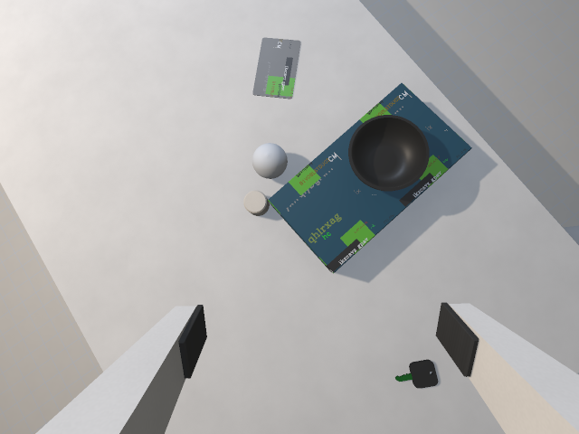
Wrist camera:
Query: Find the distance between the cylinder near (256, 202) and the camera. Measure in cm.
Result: Close to 33.4 cm.
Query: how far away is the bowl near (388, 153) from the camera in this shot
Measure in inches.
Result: The bowl near (388, 153) sits about 12.3 in away.
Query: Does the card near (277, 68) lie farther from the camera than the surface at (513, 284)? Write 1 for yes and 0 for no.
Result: 1
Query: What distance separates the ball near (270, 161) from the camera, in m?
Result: Somewhere near 0.322 m.
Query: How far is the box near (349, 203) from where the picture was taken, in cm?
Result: Somewhere near 31.1 cm.
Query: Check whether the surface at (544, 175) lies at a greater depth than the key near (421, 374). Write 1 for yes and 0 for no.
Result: 1
